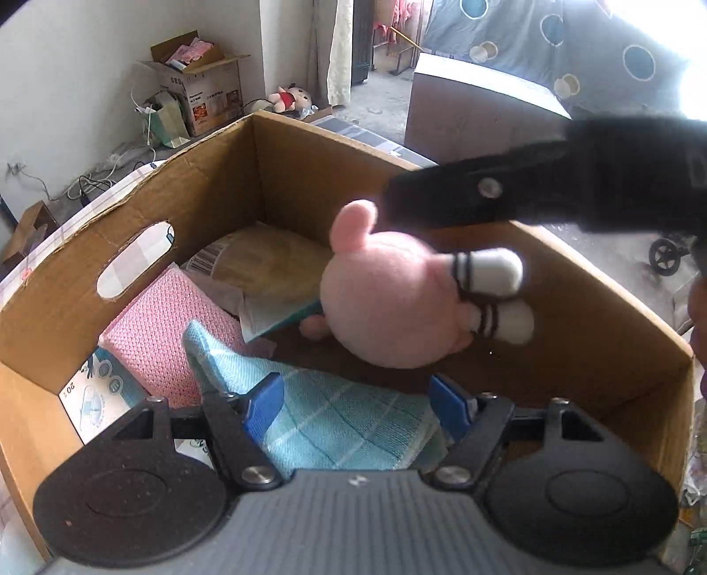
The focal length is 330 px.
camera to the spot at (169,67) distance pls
Depth: 99.3 cm.
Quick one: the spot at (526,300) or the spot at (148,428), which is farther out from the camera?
Looks like the spot at (526,300).
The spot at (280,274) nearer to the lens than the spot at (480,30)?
yes
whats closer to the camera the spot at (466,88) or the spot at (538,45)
The spot at (466,88) is closer to the camera.
